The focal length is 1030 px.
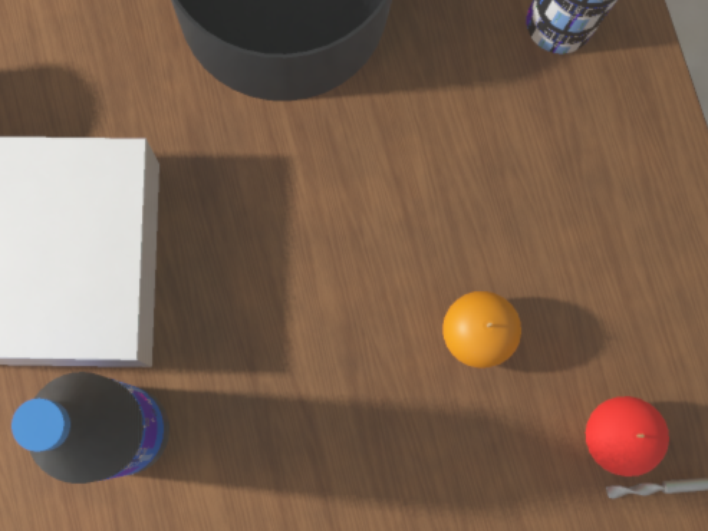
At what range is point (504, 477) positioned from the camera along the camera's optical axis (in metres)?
0.886

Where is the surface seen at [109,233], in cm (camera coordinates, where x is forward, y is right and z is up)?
(82.2, -19.7, 2.6)

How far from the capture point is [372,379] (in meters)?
0.894

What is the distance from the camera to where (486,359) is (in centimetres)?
85.4

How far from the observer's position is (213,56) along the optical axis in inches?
34.11

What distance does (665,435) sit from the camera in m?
0.848

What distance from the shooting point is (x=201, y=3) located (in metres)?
0.940

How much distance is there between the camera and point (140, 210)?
82.6 cm

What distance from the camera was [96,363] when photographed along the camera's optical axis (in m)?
0.852

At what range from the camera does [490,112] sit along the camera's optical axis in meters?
0.940
